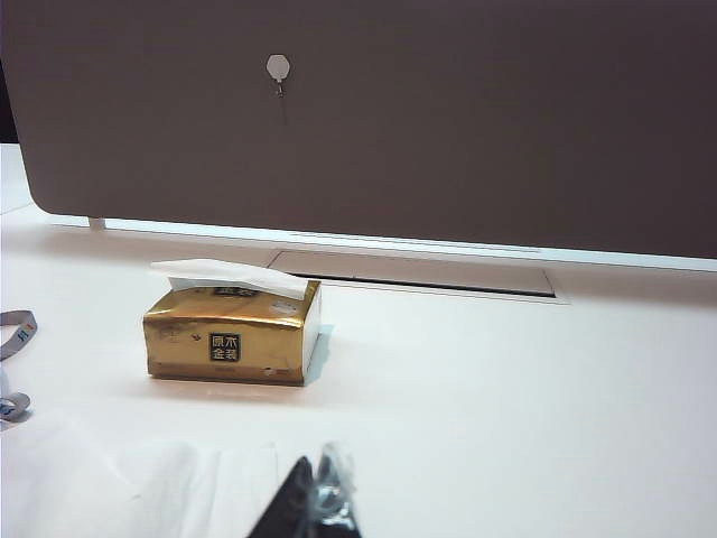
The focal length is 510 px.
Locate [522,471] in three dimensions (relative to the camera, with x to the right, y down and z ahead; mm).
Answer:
(109, 141, 354)

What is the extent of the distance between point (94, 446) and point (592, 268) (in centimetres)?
64.7

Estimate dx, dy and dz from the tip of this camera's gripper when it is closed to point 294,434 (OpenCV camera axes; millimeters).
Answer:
(-44, 88, 286)

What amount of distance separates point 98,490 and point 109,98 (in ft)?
1.932

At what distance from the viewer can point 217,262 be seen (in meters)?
0.447

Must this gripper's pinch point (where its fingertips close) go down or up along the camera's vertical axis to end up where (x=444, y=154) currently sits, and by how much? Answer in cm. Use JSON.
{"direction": "up", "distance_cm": 19.1}

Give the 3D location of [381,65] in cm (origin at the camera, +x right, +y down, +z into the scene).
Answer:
(2.1, -26.1, 66.2)

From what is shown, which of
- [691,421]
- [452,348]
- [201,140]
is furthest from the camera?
[201,140]

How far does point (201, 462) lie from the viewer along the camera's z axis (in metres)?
0.351

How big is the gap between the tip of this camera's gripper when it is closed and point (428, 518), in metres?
0.253

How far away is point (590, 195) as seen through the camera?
688 mm

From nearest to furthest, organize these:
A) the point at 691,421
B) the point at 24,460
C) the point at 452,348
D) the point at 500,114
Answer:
1. the point at 24,460
2. the point at 691,421
3. the point at 452,348
4. the point at 500,114

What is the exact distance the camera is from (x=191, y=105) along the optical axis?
2.351 feet

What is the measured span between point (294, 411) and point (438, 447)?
11.6cm

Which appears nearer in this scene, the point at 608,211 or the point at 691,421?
the point at 691,421

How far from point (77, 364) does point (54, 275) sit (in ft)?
0.803

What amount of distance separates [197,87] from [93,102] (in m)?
0.161

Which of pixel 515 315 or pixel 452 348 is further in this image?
pixel 515 315

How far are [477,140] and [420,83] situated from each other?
0.348ft

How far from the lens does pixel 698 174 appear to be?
2.162ft

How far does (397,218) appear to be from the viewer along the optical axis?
73.8cm

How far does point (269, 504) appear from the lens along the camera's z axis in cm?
30.2

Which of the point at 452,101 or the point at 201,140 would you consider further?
the point at 201,140

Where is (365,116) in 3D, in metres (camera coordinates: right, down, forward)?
(0.001, -0.204, 0.689)

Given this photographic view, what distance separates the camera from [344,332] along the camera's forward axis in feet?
1.743

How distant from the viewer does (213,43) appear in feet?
2.232

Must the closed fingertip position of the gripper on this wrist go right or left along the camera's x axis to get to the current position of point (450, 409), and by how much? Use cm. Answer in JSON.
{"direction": "right", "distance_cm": 7.9}
